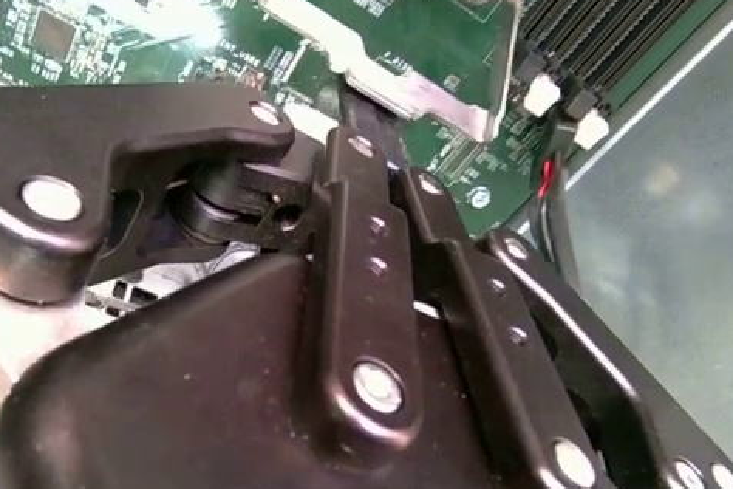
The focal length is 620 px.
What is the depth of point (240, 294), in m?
0.075
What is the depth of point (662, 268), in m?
0.161
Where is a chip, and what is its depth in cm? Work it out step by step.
Position in the image: (54, 36)
Opposite edges: (44, 53), (61, 18)
Apparent size = sqrt((61 - 44)^2 + (53 - 18)^2) = 39 px
True size ≈ 1.2 cm
Depth = focal length * true size / apparent size = 620 * 1.2 / 39 = 19.1 cm
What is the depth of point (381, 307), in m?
0.075
